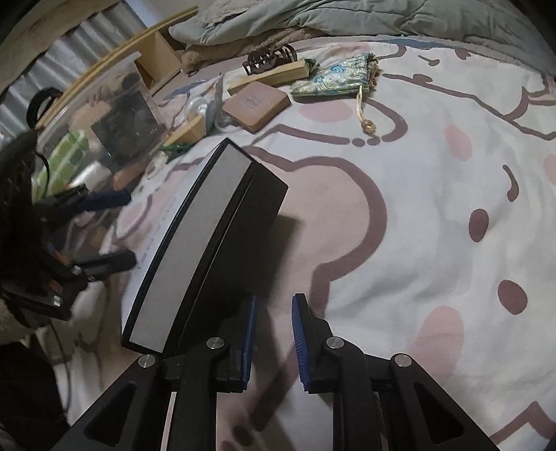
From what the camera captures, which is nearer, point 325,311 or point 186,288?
point 186,288

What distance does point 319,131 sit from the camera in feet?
0.645

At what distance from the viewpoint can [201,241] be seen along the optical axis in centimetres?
9.7

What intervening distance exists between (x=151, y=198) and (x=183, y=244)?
0.712 feet

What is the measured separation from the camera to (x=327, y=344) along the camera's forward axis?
0.073 meters

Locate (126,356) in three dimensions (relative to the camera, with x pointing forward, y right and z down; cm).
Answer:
(13.9, -13.3, 11.2)

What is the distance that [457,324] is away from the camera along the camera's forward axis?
0.078m

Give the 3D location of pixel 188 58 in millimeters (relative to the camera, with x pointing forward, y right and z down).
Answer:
(628, -328, -636)

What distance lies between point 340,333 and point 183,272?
8.2 cm

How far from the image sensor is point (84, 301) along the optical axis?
0.217m

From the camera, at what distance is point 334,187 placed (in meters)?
0.155

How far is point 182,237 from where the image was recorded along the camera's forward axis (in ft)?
0.304

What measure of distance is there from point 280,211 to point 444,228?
11.1 cm

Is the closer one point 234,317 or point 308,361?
point 308,361

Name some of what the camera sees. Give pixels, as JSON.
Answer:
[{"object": "clear storage bin", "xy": [101, 116]}]

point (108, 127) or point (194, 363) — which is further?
point (108, 127)

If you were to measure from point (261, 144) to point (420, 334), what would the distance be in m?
0.207

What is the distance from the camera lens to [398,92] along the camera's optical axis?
0.616 ft
